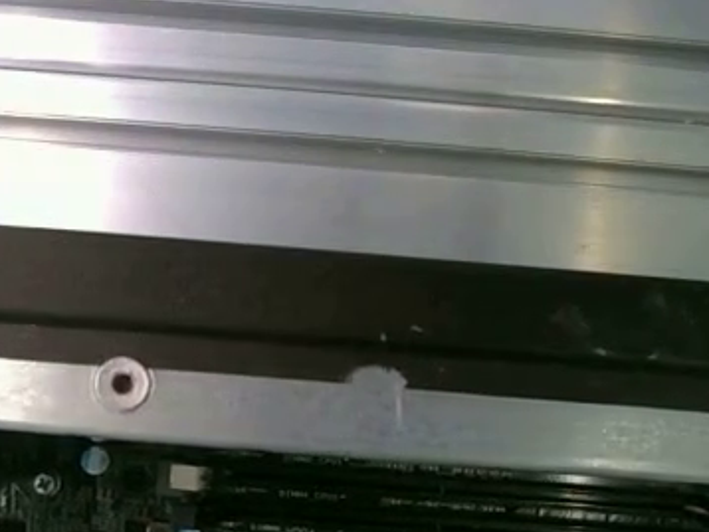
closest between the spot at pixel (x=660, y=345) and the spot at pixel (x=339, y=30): the spot at pixel (x=660, y=345)
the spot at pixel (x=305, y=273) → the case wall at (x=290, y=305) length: 0.3 centimeters
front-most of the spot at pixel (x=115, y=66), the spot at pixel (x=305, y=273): the spot at pixel (x=305, y=273)
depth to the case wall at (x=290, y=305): 7.1 centimeters
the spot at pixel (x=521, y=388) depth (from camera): 7.3 centimeters
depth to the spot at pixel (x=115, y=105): 24.0 centimeters
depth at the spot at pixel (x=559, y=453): 7.3 centimeters
